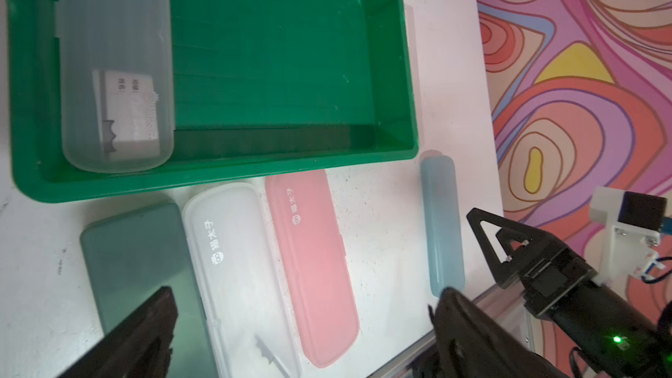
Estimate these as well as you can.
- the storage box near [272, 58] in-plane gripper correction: 3.6 cm to the left / 3.5 cm up
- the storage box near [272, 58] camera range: 31.1 cm
